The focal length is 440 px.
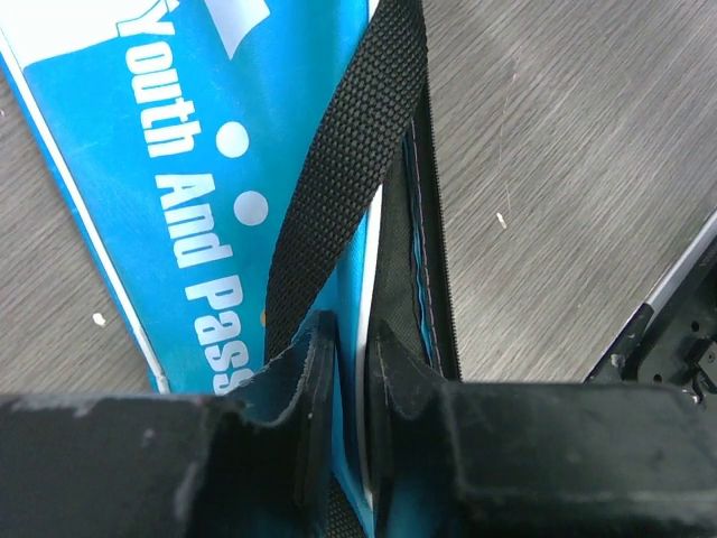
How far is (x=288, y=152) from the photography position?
0.167 metres

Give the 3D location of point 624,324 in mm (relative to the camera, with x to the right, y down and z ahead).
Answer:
(147, 29, 243)

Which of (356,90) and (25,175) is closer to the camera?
(356,90)

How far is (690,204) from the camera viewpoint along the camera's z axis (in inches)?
10.22

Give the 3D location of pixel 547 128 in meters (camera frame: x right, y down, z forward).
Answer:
(0.099, -0.076, 0.231)

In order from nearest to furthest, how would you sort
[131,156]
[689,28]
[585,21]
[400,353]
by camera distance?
1. [400,353]
2. [131,156]
3. [585,21]
4. [689,28]

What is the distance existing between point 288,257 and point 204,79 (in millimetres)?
86

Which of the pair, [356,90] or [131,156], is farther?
[131,156]

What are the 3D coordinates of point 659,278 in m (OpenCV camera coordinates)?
(0.173, 0.004, 0.251)

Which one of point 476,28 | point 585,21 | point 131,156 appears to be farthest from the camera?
point 585,21

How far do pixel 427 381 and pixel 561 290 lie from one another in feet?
0.564

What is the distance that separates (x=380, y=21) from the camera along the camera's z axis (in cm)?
11.5

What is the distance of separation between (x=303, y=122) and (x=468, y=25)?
0.380 ft

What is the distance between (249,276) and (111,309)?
0.187 feet

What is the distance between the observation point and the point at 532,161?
0.748 ft

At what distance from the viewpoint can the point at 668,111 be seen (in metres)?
0.256

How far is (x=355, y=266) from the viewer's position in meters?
0.118

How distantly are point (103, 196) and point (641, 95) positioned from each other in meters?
0.282

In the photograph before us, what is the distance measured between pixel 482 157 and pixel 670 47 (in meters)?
0.150

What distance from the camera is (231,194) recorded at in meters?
0.167

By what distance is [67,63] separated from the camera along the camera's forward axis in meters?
0.155

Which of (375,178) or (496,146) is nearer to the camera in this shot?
(375,178)

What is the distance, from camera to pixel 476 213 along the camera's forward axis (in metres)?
0.218
